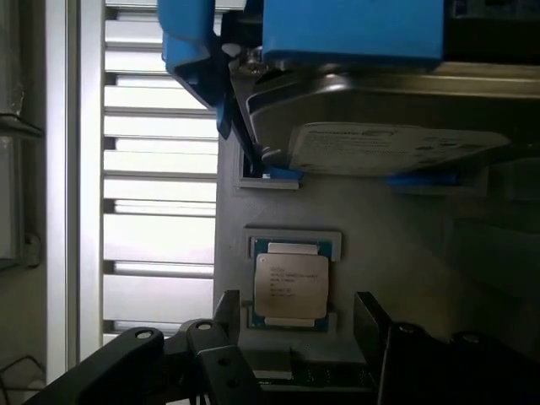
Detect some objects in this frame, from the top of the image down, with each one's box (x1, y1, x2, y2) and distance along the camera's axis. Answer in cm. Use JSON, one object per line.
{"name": "silver hard drive", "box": [231, 62, 540, 176], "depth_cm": 7.7}
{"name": "gray plastic corner holder", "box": [234, 143, 300, 191], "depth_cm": 16.4}
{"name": "gray plastic corner holder", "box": [392, 169, 489, 197], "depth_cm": 16.5}
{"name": "gray plastic corner holder", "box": [244, 227, 342, 262], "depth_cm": 19.6}
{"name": "gray plastic corner holder", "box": [240, 301, 338, 337], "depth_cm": 20.0}

